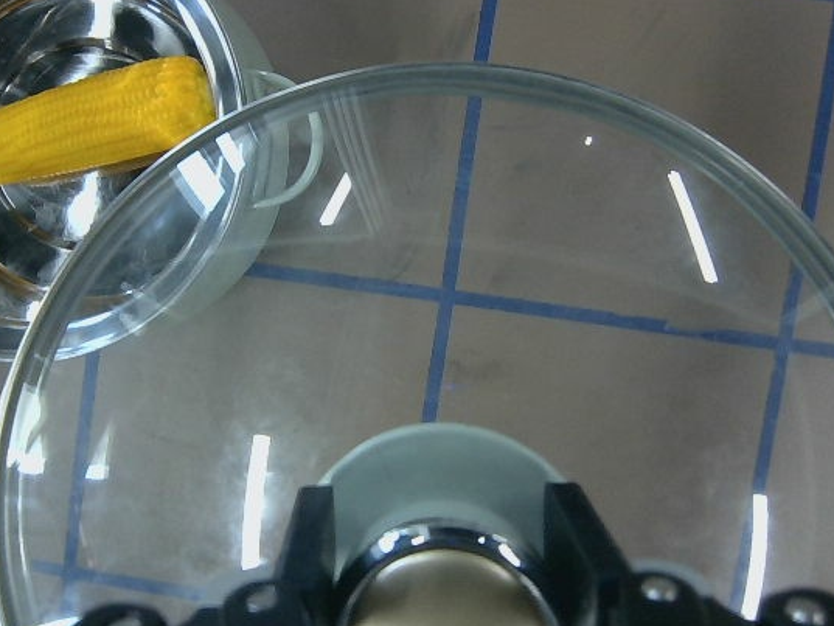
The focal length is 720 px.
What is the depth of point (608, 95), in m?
0.198
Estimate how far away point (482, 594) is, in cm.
12.8
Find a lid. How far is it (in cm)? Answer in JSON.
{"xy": [524, 255], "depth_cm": 50.1}
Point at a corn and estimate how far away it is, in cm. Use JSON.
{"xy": [123, 115], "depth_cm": 40.2}
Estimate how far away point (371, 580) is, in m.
0.132
